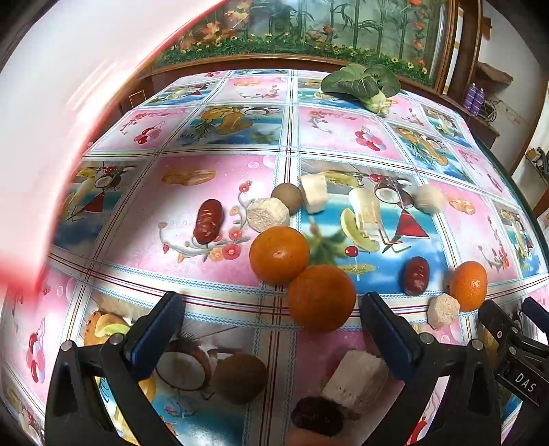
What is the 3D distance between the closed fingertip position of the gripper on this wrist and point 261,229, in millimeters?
37

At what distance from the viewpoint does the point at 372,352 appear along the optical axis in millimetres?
94

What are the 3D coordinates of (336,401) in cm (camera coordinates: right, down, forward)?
(3.2, 8.4, 7.6)

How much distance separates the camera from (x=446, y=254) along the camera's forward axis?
0.13 metres

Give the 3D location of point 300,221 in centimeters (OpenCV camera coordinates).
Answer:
(1.9, -0.7, 14.7)

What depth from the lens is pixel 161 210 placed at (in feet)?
0.50

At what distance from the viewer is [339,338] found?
10.0 centimetres

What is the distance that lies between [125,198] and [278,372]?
0.621 feet

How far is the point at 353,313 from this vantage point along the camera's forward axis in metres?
0.11

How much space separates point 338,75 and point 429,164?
0.21 meters

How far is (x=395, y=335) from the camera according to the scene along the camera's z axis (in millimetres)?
69

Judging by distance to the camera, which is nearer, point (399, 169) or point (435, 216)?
point (435, 216)

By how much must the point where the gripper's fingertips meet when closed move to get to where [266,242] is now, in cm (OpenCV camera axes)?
(-0.3, -3.0, -2.3)

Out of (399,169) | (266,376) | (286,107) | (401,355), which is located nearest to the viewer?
(401,355)

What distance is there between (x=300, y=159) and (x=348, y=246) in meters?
0.10

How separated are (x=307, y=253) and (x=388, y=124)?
11.42 inches

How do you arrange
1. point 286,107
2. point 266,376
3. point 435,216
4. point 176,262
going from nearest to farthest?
point 266,376, point 176,262, point 435,216, point 286,107

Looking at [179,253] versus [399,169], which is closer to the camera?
[179,253]

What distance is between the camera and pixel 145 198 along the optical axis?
0.530 feet

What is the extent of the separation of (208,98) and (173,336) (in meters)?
0.37

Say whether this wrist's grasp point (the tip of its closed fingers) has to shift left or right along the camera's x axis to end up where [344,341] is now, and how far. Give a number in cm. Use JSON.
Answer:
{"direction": "right", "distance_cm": 3.9}

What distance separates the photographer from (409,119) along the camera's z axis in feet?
0.98

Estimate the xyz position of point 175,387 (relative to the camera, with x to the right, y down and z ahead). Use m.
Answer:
(-0.051, 0.082, 0.081)

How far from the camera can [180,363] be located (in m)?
0.09

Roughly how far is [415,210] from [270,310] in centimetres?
14.9

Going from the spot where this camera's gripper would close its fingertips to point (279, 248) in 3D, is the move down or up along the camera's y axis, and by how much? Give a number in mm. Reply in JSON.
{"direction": "up", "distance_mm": 27}
